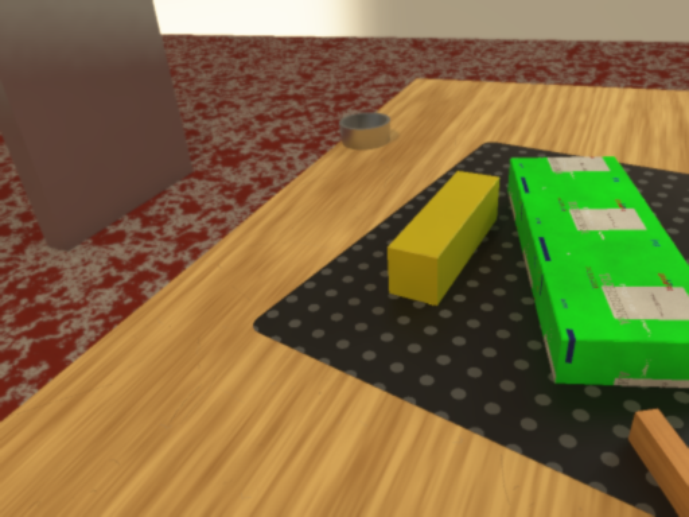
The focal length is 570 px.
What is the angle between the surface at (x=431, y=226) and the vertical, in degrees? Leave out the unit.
90
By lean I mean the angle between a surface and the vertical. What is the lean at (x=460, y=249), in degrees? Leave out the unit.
0
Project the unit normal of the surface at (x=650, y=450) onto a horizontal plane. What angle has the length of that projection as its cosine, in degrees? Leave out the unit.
0
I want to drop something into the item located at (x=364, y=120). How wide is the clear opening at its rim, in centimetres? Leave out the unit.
5
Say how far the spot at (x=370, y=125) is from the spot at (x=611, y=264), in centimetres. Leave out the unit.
38
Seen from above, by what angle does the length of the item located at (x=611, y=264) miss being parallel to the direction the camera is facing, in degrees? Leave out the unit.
10
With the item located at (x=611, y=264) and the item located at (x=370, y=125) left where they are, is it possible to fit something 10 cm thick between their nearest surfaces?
yep
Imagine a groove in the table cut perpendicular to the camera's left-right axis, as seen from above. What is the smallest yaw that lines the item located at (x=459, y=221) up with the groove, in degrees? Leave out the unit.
33
